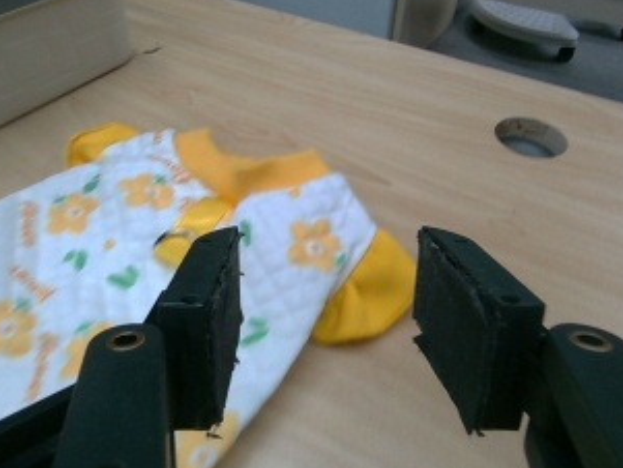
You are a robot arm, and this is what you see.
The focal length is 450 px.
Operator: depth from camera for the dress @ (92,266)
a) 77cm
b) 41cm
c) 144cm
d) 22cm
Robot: d) 22cm
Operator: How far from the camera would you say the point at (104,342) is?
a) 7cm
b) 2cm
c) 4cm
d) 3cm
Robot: a) 7cm
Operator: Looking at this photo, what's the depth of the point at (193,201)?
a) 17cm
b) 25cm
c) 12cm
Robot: b) 25cm
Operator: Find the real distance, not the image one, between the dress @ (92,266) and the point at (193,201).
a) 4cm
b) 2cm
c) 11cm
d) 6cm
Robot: d) 6cm
